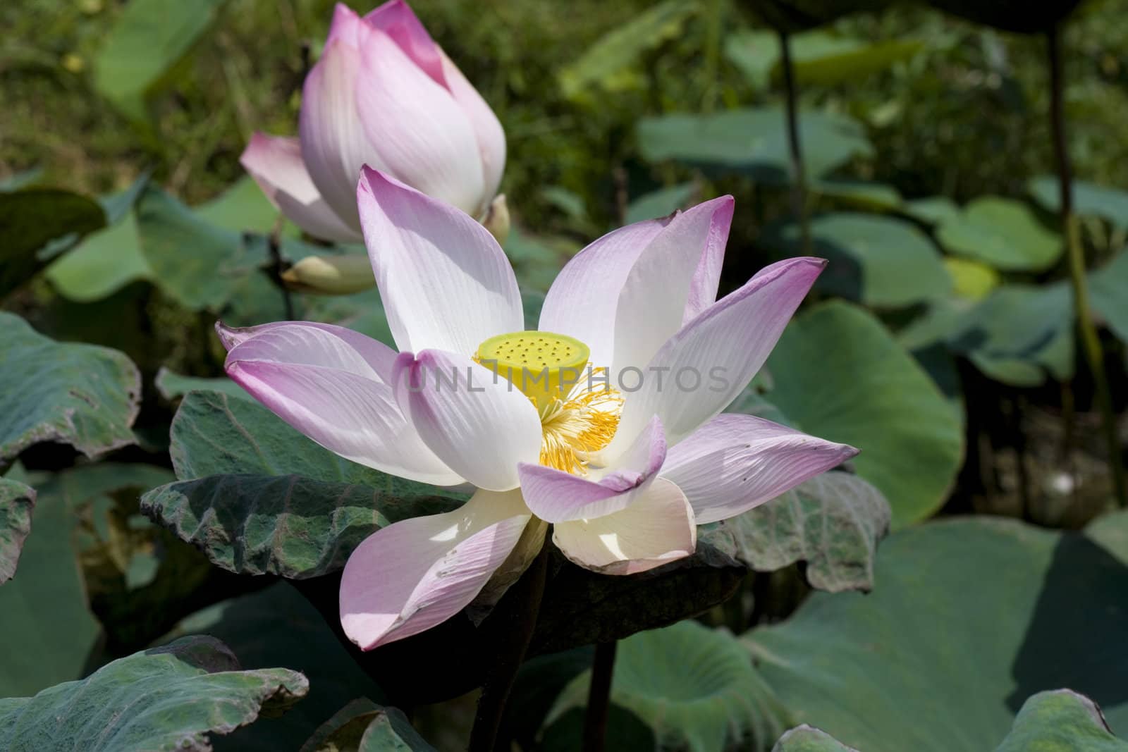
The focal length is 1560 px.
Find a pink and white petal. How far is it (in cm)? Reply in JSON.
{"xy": [340, 414], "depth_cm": 47.3}
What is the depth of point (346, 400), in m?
0.471
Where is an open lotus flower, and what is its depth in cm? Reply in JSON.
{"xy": [541, 425], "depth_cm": 49.7}
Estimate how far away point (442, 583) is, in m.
0.459
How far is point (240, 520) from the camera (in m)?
0.505
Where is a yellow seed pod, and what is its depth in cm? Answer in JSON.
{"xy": [536, 362], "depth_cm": 50.5}
